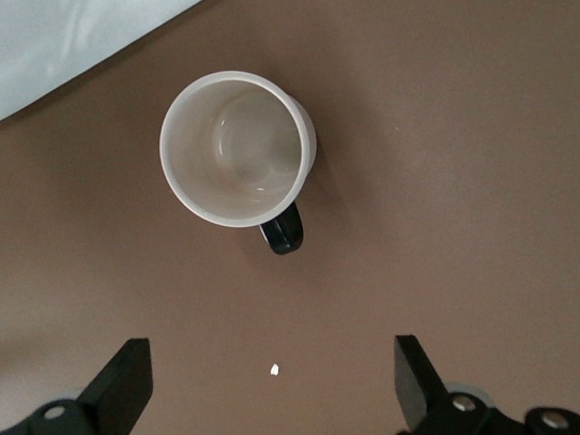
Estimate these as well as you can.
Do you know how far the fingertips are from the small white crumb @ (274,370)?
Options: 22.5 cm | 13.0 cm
22.5 cm

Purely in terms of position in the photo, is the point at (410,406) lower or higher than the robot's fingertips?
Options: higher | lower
lower

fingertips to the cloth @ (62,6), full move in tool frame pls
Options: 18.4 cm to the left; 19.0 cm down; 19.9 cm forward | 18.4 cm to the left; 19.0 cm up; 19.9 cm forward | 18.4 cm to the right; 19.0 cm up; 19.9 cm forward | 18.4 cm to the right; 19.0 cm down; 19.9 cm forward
18.4 cm to the left; 19.0 cm up; 19.9 cm forward

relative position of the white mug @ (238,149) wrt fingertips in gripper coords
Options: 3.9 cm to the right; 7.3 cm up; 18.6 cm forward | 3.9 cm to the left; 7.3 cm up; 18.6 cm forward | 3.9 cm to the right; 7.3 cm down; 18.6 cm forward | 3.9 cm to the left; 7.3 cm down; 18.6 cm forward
3.9 cm to the left; 7.3 cm up; 18.6 cm forward

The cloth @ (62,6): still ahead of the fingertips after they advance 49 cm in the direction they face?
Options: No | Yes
No

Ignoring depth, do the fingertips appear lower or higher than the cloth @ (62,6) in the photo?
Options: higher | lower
lower

